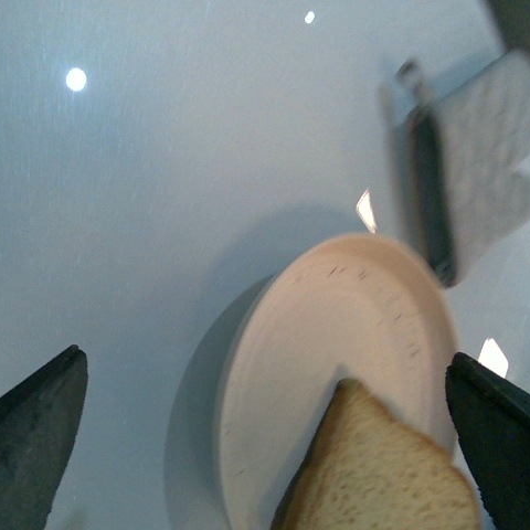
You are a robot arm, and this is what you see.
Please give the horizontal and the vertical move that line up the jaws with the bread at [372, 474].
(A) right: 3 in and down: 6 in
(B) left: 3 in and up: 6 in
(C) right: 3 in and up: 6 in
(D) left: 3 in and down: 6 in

A

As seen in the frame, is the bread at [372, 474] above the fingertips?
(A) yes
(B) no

B

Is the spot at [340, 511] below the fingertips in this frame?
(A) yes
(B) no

A

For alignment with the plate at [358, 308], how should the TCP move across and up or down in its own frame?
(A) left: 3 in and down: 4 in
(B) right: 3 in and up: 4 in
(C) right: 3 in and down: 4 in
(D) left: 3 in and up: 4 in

C

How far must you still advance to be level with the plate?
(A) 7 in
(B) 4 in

A

